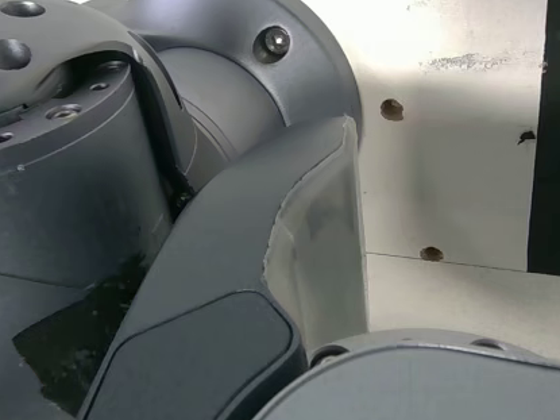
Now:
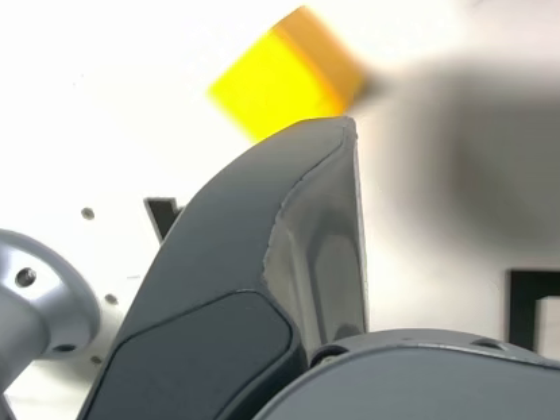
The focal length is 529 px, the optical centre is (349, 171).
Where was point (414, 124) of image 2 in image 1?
out of view
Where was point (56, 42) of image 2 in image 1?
out of view
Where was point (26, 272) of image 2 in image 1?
[270, 36]
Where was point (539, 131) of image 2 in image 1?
out of view
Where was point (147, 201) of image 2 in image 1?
out of view
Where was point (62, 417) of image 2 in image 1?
hidden
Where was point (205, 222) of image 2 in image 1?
on the gripper
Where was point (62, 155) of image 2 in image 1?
out of view
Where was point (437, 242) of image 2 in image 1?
out of view
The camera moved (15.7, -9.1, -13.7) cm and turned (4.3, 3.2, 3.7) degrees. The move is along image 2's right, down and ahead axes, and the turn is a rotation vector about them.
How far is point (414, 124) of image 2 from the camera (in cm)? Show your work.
In image 1: out of view, so can't triangulate
Depth ≈ 23.4 cm
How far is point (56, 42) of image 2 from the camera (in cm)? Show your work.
In image 1: out of view, so can't triangulate
Depth ≈ 25.1 cm
